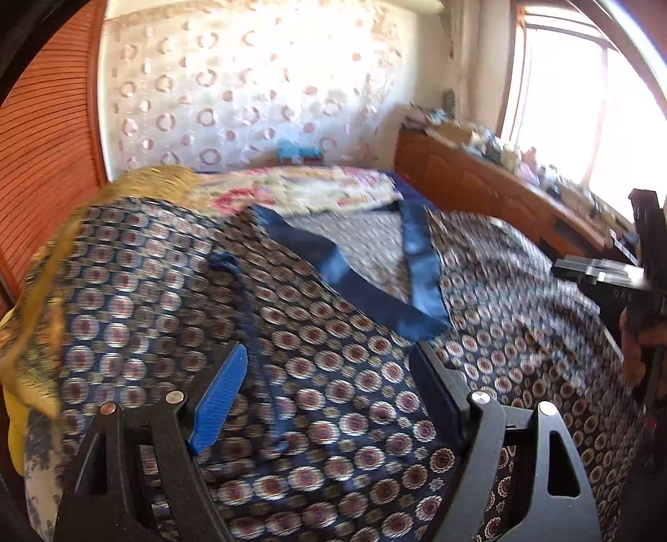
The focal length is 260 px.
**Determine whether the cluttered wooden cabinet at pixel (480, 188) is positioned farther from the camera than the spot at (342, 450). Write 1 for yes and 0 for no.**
1

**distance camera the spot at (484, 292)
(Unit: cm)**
22.9 cm

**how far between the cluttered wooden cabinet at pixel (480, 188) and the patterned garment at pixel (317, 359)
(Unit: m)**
1.567 m

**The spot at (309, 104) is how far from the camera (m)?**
1.566 m

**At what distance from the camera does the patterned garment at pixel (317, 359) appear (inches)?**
6.2 in

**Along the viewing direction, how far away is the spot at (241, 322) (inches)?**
6.8 in

